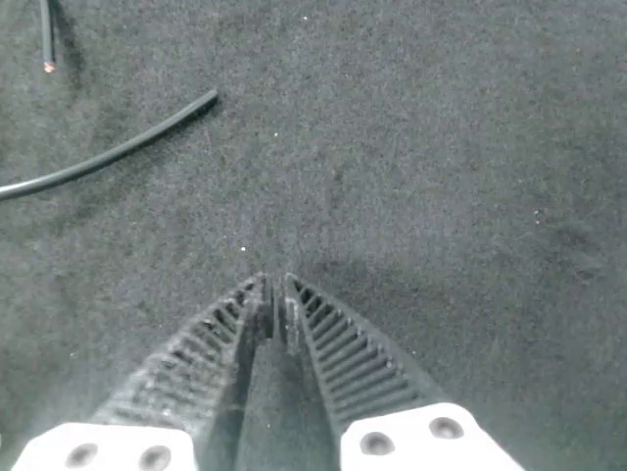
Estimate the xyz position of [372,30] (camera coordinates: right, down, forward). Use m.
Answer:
(0.022, -0.066, 0.148)

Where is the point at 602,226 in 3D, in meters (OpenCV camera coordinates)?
(0.092, -0.001, 0.140)

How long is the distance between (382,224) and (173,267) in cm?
6.4

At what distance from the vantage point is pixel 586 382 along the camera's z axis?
13.2cm

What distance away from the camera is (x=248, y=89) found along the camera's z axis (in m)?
0.14

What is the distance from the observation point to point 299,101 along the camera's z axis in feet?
0.47

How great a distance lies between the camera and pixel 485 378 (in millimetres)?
131

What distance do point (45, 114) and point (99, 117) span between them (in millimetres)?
18

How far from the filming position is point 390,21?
15.1 cm

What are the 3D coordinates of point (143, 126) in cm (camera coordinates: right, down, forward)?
(-5.3, -3.3, 14.5)

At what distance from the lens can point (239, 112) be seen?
14.1 cm

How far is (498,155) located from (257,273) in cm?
8.5

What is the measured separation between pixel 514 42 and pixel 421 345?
0.10m

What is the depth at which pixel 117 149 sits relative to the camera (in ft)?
0.46

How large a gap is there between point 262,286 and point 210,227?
1.32 inches

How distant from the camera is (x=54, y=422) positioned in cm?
13.0

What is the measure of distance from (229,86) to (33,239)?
7.7 cm

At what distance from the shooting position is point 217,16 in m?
0.15
